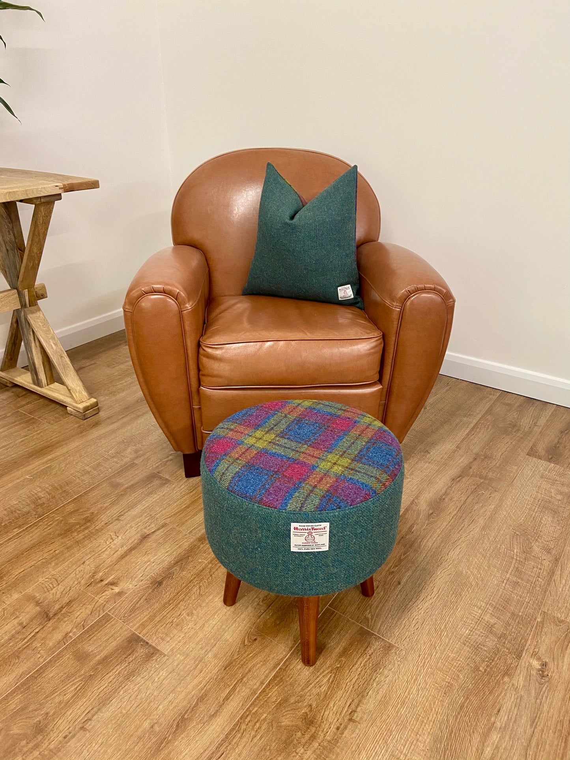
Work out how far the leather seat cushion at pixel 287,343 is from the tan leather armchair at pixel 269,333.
0.06m
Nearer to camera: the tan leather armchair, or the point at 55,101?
the tan leather armchair
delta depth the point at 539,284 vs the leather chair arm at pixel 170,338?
0.57m
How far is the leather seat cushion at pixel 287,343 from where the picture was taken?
1.95m
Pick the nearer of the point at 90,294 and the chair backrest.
the chair backrest
